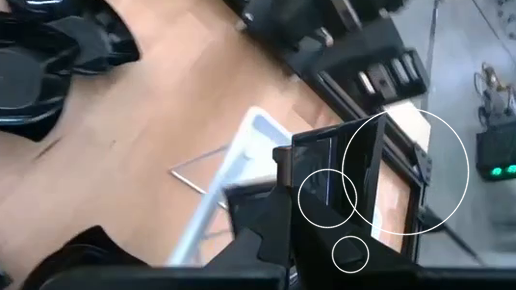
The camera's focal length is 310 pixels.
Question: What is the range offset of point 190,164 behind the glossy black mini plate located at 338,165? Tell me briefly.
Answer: My estimate is 20.4 cm.

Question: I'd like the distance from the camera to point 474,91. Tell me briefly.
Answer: Maybe 323.5 cm.

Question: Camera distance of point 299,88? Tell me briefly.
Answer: Estimated at 46.4 cm.

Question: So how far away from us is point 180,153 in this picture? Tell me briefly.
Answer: I'd estimate 32.8 cm.

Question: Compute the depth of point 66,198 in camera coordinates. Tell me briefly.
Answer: That's 25.8 cm.

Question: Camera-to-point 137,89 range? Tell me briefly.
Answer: That's 32.0 cm.

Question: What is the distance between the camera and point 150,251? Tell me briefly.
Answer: Around 28.5 cm.

